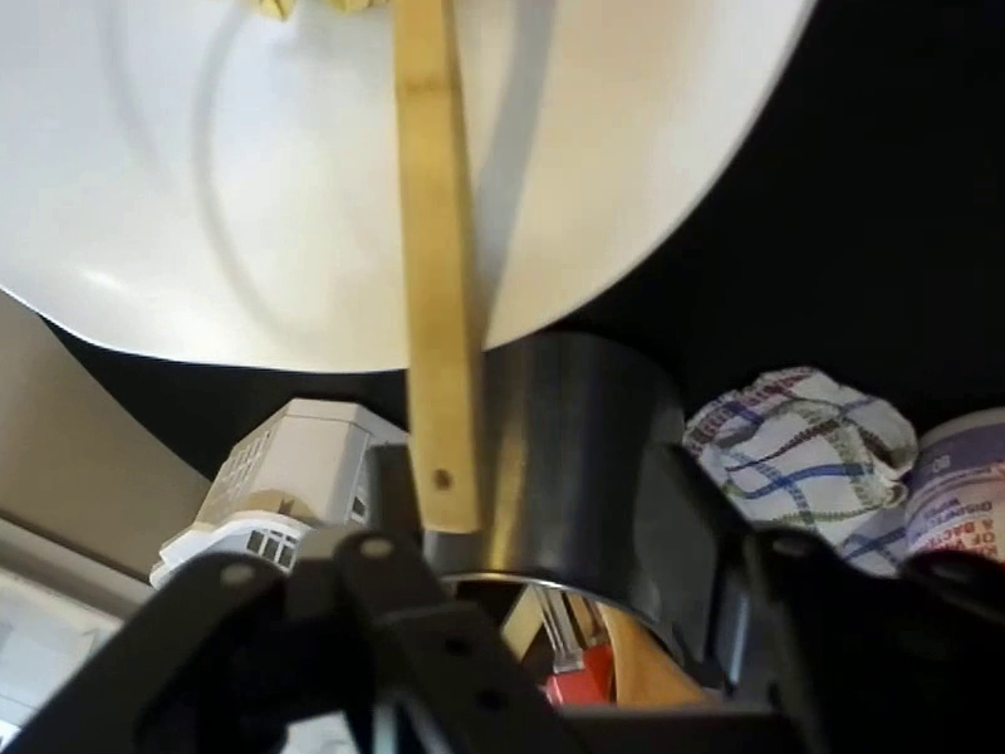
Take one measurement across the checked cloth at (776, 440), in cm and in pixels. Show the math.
True size: about 11.6 cm
Opposite edges: (702, 408), (905, 498)
Size in pixels = sqrt((905 - 702)^2 + (498 - 408)^2) = 222 px
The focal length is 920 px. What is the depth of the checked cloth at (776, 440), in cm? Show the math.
Distance = focal length * true size / size in pixels = 920 * 11.6 / 222 = 48.1 cm
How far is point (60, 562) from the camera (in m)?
0.725
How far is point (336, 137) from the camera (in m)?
0.353
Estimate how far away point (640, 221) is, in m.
0.235
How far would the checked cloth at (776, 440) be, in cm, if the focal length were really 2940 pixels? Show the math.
Distance = focal length * true size / size in pixels = 2940 * 11.6 / 222 = 153.6 cm
